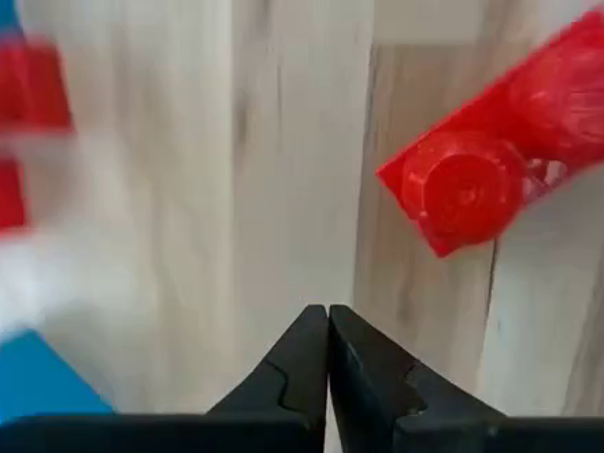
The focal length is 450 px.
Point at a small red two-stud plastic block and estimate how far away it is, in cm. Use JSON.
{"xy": [580, 103], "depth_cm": 9.2}
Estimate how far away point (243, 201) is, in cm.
15.4
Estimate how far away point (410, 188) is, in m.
0.108
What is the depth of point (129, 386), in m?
0.189
